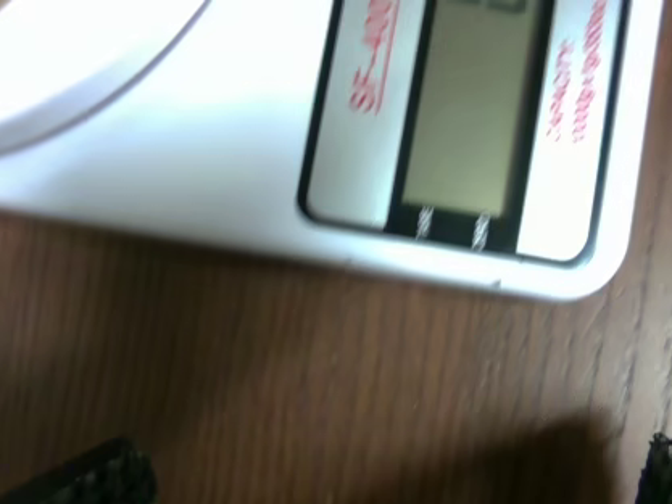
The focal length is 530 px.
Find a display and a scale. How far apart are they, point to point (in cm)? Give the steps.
Display: pixel (469, 126), depth ≈ 9.9 cm
Scale: pixel (398, 137), depth ≈ 9.9 cm
Difference in the image plane ≈ 1.4 cm
Depth difference = 9.9 − 9.9 = 0.0 cm
Straight-line distance = √(difference in the image plane² + depth difference²) = √(1.4² + 0.0²) = 1.4 cm
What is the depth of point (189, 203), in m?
0.100
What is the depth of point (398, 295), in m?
0.117
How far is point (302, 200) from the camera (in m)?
0.098
